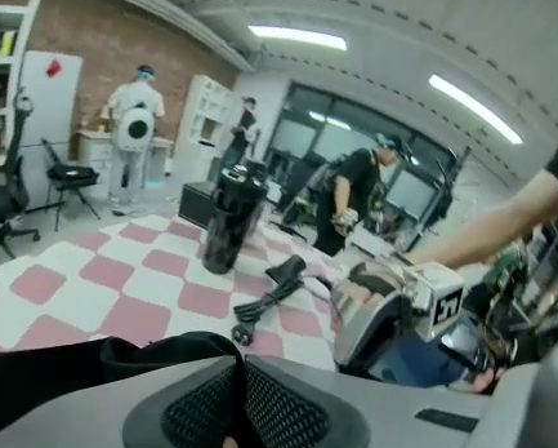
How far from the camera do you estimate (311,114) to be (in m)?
3.924

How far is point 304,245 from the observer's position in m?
0.651

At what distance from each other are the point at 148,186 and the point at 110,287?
2.986 m

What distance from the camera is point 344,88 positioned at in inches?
139.60

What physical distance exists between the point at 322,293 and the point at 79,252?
51.3 centimetres

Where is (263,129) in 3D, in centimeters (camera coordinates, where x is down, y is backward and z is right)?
(-200.0, -405.3, -27.3)

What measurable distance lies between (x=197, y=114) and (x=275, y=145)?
1.722 m

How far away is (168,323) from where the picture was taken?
212 millimetres

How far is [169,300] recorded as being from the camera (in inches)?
9.75

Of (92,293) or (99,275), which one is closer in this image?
(92,293)

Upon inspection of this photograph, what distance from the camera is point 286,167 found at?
14.002ft

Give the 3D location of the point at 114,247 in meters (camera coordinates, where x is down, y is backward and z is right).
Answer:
(0.033, -0.285, -0.307)

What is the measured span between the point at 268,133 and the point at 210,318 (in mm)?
4330

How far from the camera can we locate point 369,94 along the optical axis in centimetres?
344.6

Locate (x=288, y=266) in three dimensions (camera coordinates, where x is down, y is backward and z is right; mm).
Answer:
(92, -421, 21)

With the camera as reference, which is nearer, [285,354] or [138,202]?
[285,354]

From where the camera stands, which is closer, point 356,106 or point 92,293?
point 92,293

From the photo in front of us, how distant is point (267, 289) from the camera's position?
1.228 ft

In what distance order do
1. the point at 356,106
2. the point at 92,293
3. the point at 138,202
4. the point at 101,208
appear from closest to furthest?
the point at 92,293 → the point at 101,208 → the point at 138,202 → the point at 356,106

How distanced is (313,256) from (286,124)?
13.477 feet

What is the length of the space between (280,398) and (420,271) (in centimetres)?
26.1

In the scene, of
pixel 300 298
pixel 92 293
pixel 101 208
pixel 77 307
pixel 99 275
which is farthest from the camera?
pixel 101 208

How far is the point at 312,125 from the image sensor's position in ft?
13.048
